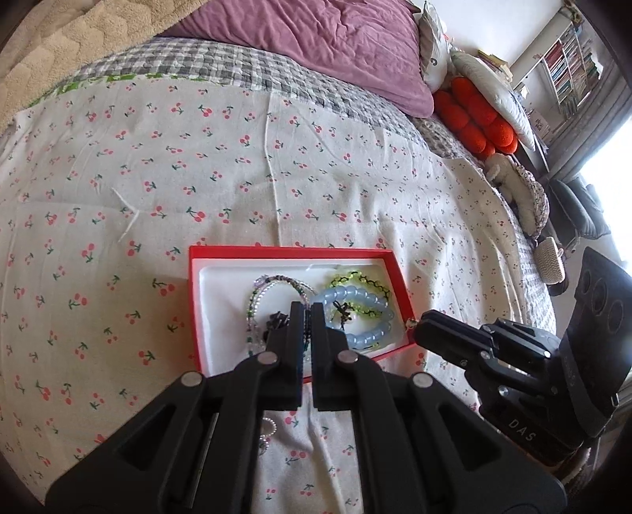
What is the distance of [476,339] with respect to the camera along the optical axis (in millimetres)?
113

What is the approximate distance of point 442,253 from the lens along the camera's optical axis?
0.335 m

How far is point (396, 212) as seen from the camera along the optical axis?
1.101 feet

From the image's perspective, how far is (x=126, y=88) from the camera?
7.36 inches

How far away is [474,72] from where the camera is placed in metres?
0.532

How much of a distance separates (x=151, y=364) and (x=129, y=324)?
32 millimetres

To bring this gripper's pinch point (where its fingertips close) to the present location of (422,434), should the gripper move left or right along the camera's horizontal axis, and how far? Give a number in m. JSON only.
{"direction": "right", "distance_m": 0.031}

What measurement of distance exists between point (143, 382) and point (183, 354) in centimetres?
3.9

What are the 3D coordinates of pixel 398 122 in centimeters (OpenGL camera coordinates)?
(20.5, 28.1, -45.9)

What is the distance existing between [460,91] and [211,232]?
98.1 cm

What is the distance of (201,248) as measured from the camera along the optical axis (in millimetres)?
142

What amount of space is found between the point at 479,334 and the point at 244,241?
20.2 cm

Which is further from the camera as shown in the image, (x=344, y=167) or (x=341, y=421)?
(x=344, y=167)

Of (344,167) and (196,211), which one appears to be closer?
(196,211)

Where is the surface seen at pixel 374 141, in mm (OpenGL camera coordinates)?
(116, 181, -370)

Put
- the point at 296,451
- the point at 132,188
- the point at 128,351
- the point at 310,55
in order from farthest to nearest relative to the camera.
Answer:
the point at 310,55, the point at 132,188, the point at 296,451, the point at 128,351

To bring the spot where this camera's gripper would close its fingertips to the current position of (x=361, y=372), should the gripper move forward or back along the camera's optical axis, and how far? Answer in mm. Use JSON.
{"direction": "back", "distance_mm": 62}

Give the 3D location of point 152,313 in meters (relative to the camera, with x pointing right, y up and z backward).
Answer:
(-0.111, -0.047, -0.147)

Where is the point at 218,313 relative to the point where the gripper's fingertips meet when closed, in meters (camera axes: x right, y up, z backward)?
(-0.056, -0.007, -0.016)

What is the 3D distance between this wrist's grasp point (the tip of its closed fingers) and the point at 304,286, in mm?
53

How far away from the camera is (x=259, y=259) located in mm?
171

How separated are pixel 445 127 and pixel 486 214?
454 mm

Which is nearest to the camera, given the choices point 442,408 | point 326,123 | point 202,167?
point 442,408

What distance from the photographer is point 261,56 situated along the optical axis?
33.9 cm

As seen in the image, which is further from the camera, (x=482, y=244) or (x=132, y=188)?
(x=482, y=244)

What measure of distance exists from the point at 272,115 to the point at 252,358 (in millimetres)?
298

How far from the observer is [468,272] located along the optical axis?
37.2 cm
